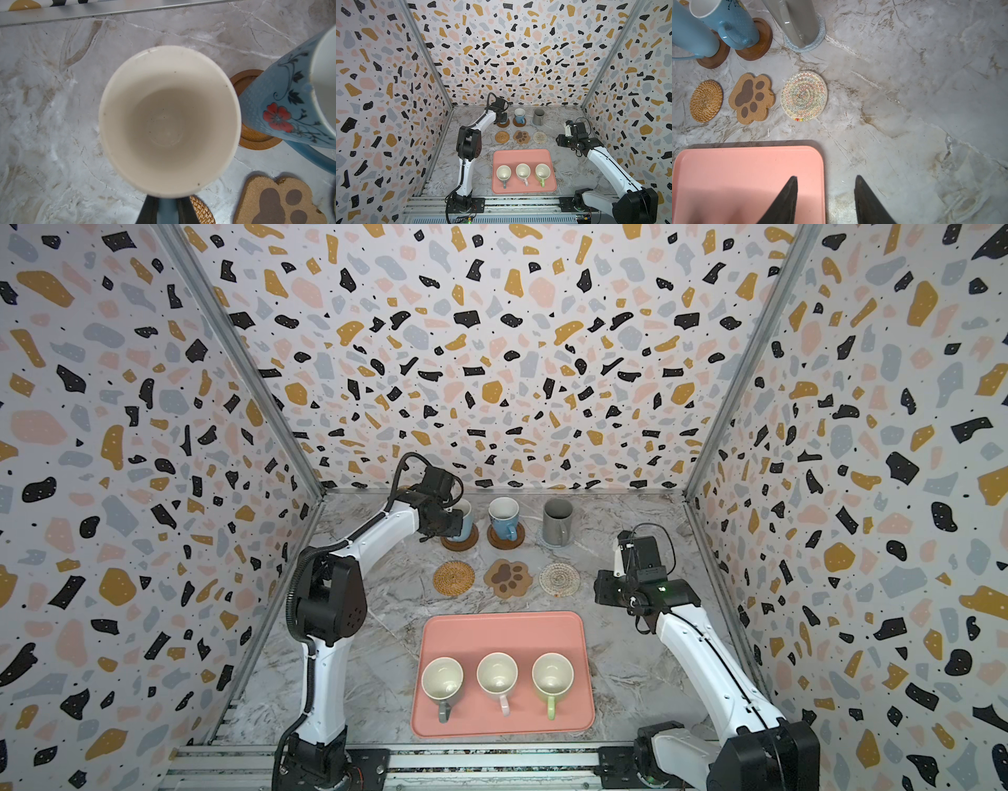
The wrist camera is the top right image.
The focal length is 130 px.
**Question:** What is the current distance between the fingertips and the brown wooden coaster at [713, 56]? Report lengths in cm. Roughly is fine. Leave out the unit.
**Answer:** 44

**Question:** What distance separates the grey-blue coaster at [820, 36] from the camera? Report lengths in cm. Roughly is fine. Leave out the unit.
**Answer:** 28

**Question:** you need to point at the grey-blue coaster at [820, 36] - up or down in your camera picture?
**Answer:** up

